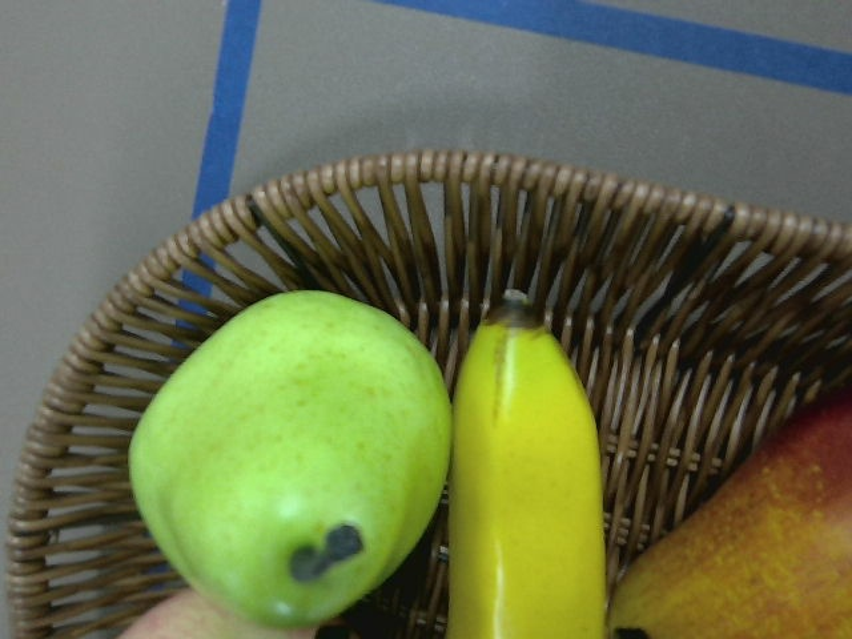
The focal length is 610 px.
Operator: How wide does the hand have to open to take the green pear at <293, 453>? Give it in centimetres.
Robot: Around 7.1 centimetres, I'd say.
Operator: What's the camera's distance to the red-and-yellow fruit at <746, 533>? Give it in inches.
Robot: Somewhere near 5.2 inches.
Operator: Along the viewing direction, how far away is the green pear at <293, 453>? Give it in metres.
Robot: 0.118 metres from the camera.
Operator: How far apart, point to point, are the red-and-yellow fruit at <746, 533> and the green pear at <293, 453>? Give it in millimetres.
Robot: Looks like 97 millimetres.
